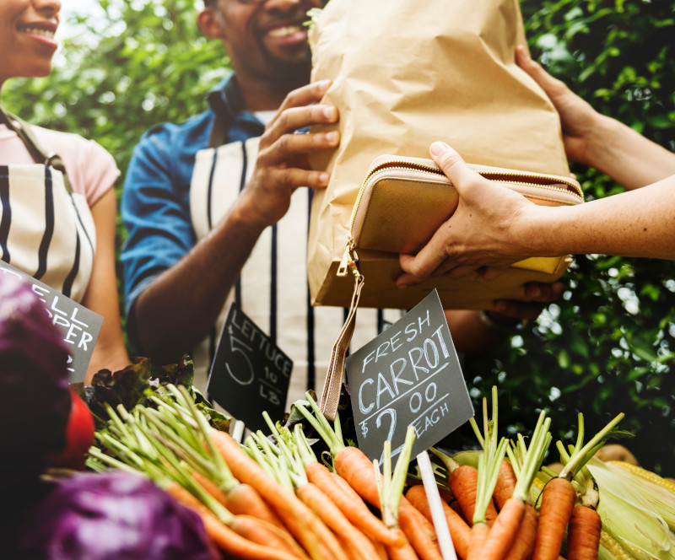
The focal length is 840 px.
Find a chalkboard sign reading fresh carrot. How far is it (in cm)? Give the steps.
Pixel: (407, 383)
Edges: (379, 457), (436, 292)
Span in the image = √((436 - 379)² + (457 - 292)²) = 175 px
True span ≈ 15.2 cm
Distance from the camera = focal length · true span / span in the image = 840 · 15.2 / 175 = 73.0 cm
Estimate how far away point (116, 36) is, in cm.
138.5
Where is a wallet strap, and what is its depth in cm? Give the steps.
Pixel: (340, 352)
Edges: (326, 417), (355, 265)
Span in the image = √((355 - 326)² + (417 - 265)²) = 155 px
True span ≈ 14.4 cm
Distance from the camera = focal length · true span / span in the image = 840 · 14.4 / 155 = 78.0 cm
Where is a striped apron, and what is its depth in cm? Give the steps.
Pixel: (273, 275)
Edges: (207, 148), (324, 379)
Span in the image = √((324 - 207)² + (379 - 148)²) = 259 px
True span ≈ 36.2 cm
Distance from the camera = focal length · true span / span in the image = 840 · 36.2 / 259 = 117.4 cm
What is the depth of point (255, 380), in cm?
90.8
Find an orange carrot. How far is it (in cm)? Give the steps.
Pixel: (351, 503)
Edges: (308, 464), (394, 545)
Span in the image = √((394 - 308)² + (545 - 464)²) = 118 px
True span ≈ 9.1 cm
Distance from the camera = focal length · true span / span in the image = 840 · 9.1 / 118 = 64.8 cm
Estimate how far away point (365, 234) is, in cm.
81.0
